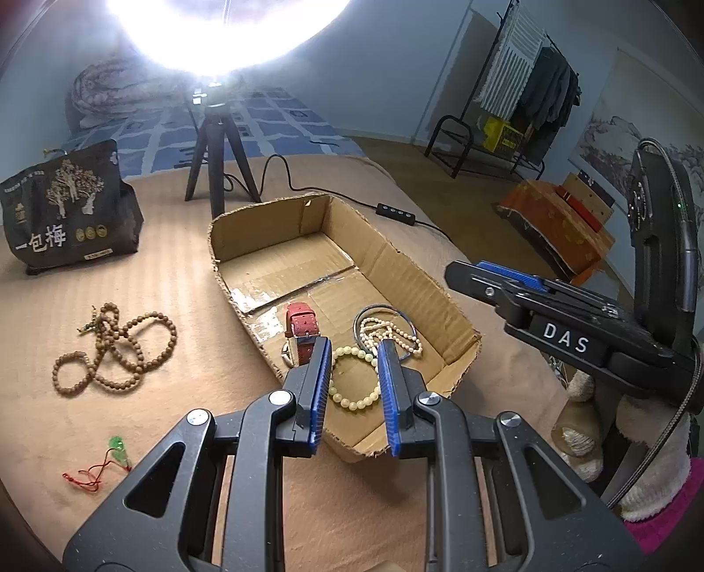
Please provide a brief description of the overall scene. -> The photograph shows a bedroom in which a tan-covered surface holds various items of jewellery, a dark printed bag and an open cardboard container. A bright lamp on a tripod illuminates the area, with a blue patterned bed behind it. A clothes rack stands in the background, and a second gripper device, marked with lettering, is visible on the right.
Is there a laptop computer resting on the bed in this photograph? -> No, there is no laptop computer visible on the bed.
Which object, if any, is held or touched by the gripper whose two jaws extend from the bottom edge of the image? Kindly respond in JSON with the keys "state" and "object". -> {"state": "not clearly holding anything; the jaws are open around a bracelet", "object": "pale green beaded bracelet between the jaws"}
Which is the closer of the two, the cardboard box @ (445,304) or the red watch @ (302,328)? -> The red watch
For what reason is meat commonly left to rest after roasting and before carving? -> Resting allows the juices to redistribute within the meat, so that less liquid is lost when it is carved.
